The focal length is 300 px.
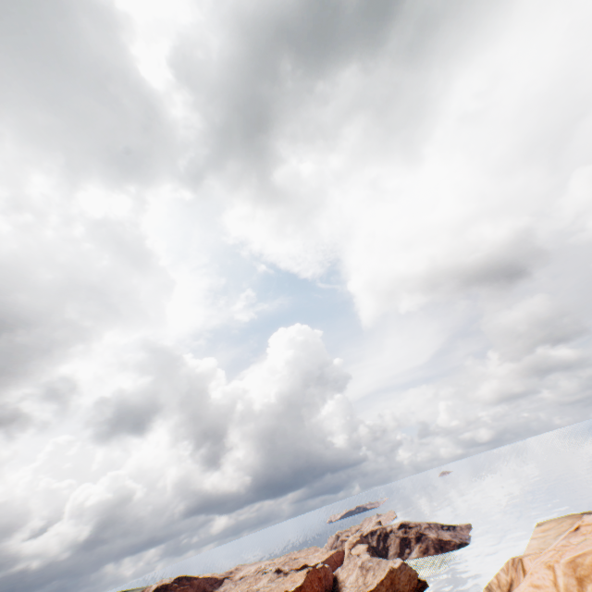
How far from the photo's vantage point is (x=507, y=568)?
404 inches

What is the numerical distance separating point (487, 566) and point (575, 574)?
338 ft

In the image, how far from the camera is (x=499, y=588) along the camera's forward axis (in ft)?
34.3

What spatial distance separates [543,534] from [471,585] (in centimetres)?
8813

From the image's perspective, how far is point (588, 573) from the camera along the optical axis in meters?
7.10

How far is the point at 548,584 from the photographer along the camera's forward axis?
7539 mm

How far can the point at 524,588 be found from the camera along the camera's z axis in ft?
26.0

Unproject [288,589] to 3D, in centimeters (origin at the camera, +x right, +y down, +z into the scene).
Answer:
(-188, 7032, 7088)

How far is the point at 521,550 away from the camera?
7888 cm

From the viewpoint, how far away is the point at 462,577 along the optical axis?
75.4m

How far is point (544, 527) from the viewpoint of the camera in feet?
41.3

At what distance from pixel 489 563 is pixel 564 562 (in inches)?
4102

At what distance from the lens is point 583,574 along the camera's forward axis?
7152mm

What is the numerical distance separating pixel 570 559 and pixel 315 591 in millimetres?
97378

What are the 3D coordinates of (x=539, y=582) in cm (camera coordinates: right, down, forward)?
(636, 747, 773)

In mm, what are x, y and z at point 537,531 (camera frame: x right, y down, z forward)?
(10240, 9966, 12531)
